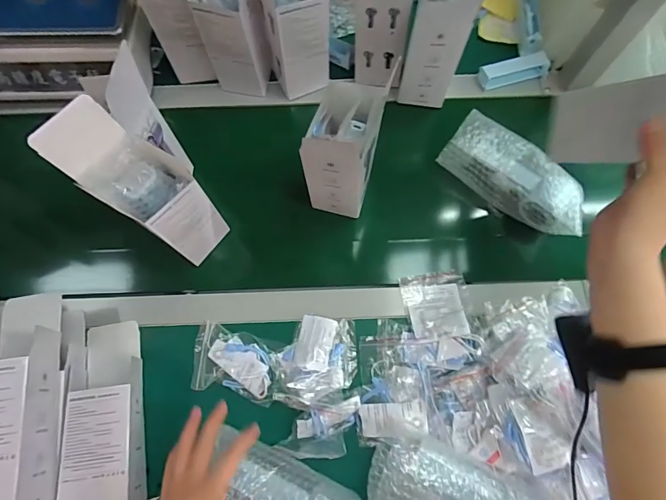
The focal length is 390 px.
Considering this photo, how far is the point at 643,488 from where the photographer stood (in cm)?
28.7

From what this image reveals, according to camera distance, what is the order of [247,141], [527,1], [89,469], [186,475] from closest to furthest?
[186,475] → [89,469] → [527,1] → [247,141]

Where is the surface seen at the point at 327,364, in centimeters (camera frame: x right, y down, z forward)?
(-0.7, 14.4, 49.7)

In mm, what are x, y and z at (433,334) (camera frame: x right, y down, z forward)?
(129, 109, 506)

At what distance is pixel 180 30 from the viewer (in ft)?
1.780

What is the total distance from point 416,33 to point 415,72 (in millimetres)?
64

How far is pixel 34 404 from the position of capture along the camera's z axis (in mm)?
392

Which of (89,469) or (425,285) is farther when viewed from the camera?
(425,285)

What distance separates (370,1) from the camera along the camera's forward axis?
1.624 ft

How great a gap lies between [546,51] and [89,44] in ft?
2.246

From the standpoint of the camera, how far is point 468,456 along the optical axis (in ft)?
1.473

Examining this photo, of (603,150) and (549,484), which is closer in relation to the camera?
(603,150)

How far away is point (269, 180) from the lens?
0.813 meters

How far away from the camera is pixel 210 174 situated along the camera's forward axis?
30.39 inches

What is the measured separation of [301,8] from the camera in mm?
493

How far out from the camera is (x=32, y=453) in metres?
0.384

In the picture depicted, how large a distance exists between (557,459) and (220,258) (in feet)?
2.136

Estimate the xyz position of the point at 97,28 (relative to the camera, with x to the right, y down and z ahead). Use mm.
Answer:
(-325, -306, 543)

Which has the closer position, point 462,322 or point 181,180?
point 181,180

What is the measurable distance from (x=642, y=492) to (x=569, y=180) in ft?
1.193

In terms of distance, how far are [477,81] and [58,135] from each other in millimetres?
582

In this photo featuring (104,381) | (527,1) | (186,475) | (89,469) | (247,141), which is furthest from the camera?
(247,141)

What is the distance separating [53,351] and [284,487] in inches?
11.63
